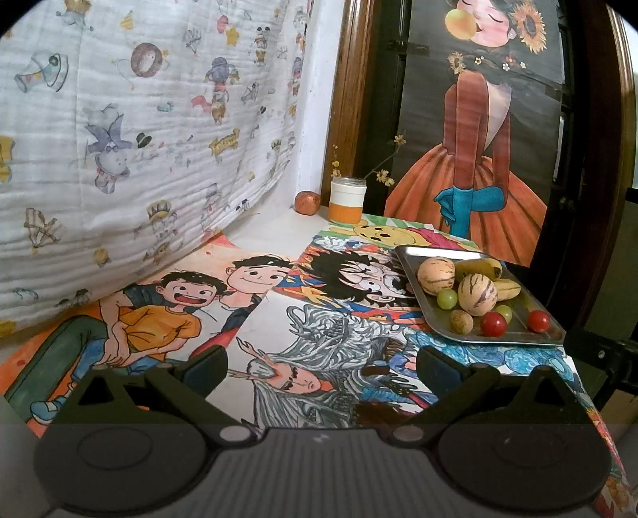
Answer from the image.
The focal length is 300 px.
- How wide is the white-and-orange jar where the fingers would close on it in cm? Roughly is fine. Return JSON.
- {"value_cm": 8}
- Length of the straight line joining the small brown-red fruit seen at (307,202) and the patterned cloth seen at (120,140) in cm? Roughly is fine. Return JSON.
- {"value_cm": 54}
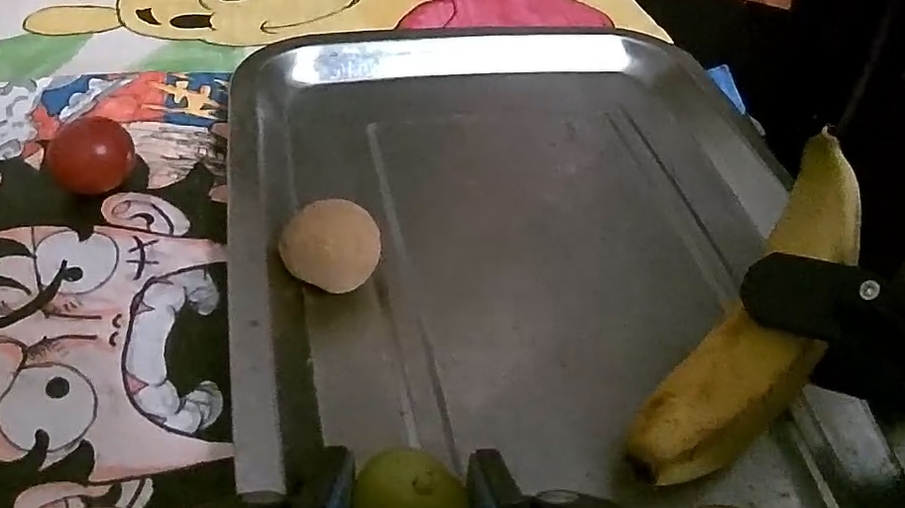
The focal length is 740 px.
- How wide is the round tan fruit where the fingers would close on it in cm? Roughly is fine. Return JSON.
- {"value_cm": 3}
- Length of the straight line joining the cherry tomato seen at (89,154) and the round tan fruit seen at (328,246) in cm? Roughly is fine. Return JSON.
- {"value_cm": 10}
